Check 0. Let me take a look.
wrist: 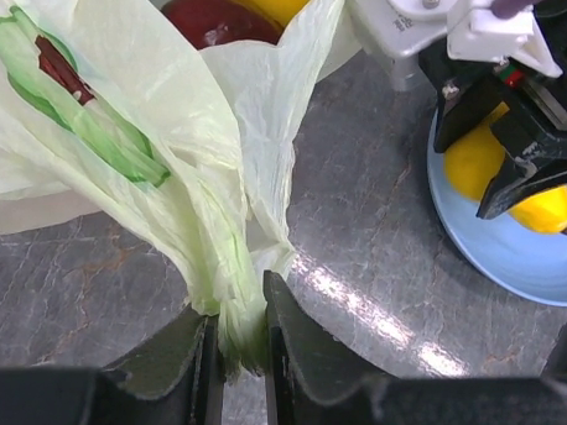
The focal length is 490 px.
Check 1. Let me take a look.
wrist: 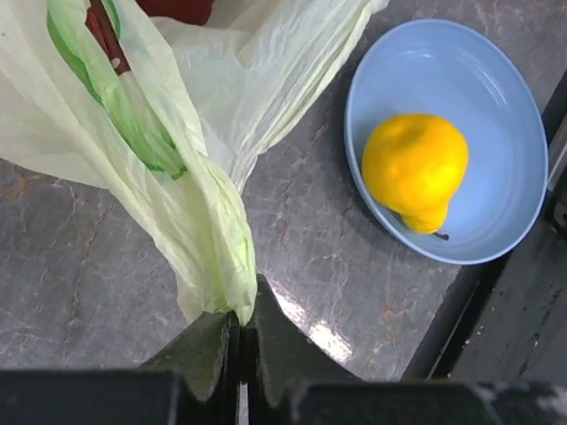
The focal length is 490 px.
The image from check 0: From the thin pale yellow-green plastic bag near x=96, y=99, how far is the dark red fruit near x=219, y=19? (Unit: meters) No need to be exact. 0.19 m.
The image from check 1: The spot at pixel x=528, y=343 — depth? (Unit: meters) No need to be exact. 0.43 m.
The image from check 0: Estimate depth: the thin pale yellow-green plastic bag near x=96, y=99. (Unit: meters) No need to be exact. 0.13 m.
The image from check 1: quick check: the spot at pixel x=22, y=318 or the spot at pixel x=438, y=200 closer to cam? The spot at pixel x=22, y=318.
